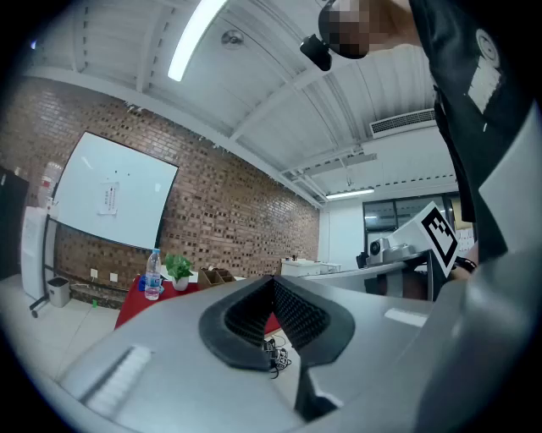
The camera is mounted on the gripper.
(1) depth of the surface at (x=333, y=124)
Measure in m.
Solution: 1.661 m.
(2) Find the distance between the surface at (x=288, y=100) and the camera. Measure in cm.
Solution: 140.4 cm.
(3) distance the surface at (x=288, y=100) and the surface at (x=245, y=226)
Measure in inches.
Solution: 79.0 in.
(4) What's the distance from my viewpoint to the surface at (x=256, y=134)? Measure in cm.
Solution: 203.9 cm.
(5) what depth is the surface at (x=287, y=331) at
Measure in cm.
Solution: 7.8 cm.
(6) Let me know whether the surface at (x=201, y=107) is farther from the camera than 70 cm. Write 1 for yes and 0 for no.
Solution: 1
